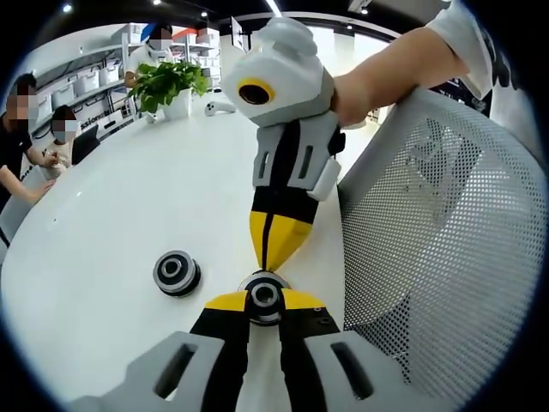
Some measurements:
Input: Guess how far the wheel near (264, 294) is from the lens. I need it in metres.
Output: ~0.128 m
Input: Report the depth value at the spot at pixel (382, 243). I need it in metres.
Output: ~0.163 m
Input: From the camera's point of view, is the spot at pixel (400, 247) or the spot at pixel (274, 310) farther away?
Output: The spot at pixel (400, 247)
Input: Which sits in front relative to the camera, the spot at pixel (245, 241) or the spot at pixel (265, 319)?
Output: The spot at pixel (265, 319)
Input: what is distance of the spot at pixel (141, 224) to the camera
I need it in metres.
Output: ~0.195 m
Input: Along the viewing direction, how far away is the spot at pixel (378, 209)? I need it in metres.
Output: ~0.187 m
